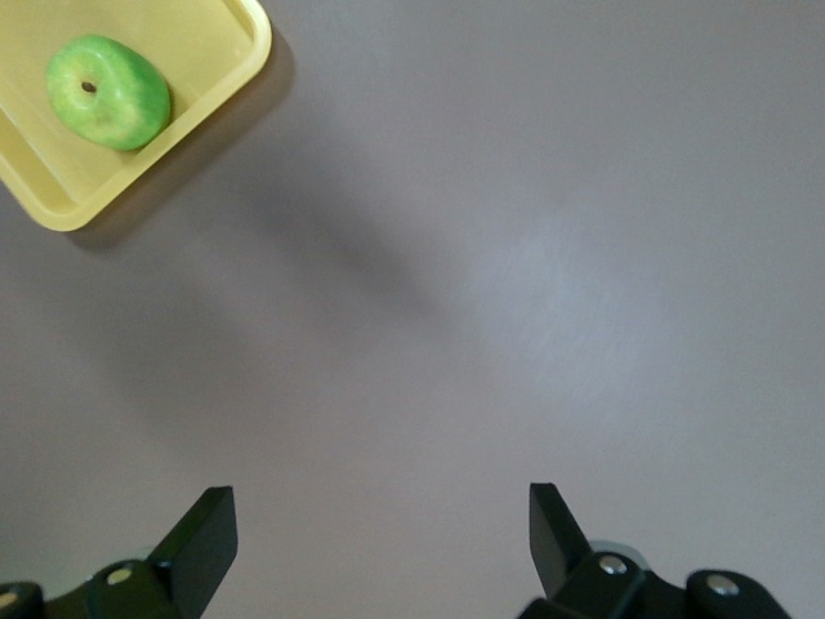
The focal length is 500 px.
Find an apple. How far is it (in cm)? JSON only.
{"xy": [107, 90], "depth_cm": 36.2}
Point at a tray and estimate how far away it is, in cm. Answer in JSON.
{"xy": [208, 45], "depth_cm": 41.6}
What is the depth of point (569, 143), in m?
0.402
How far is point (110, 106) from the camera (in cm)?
36.6
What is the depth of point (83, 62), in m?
0.357
